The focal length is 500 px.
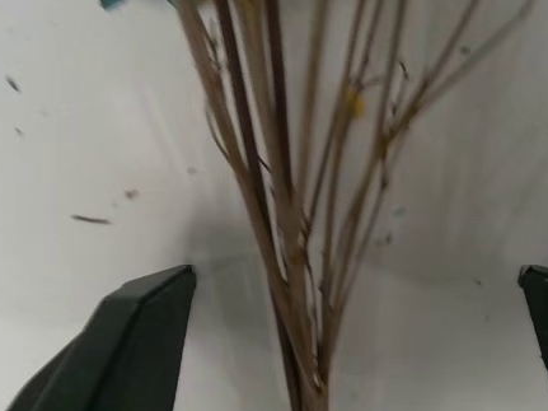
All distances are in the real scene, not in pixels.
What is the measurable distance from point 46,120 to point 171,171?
0.094 ft

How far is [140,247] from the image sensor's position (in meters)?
0.113

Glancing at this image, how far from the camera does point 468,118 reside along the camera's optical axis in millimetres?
109

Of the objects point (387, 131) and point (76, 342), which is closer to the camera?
point (76, 342)

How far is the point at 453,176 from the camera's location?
111mm

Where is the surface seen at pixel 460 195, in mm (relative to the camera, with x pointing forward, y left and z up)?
(111, -42, 2)

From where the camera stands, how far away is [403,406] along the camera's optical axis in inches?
4.48

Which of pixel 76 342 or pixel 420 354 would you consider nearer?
pixel 76 342

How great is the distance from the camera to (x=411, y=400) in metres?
0.114

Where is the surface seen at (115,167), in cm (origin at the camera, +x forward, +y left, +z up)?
(11.2, 3.4, 0.8)

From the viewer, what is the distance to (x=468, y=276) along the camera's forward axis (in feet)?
0.367

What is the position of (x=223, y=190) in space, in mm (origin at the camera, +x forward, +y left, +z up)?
(109, 11, 3)

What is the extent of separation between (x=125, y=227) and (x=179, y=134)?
24 mm

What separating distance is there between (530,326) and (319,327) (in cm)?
5.0

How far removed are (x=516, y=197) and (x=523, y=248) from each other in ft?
0.039

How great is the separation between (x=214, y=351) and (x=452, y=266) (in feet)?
0.189

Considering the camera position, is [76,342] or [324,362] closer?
[76,342]

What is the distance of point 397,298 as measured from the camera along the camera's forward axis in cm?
11.2

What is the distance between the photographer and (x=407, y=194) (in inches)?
4.35

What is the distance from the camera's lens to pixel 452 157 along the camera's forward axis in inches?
4.35

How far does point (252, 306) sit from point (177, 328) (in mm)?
25
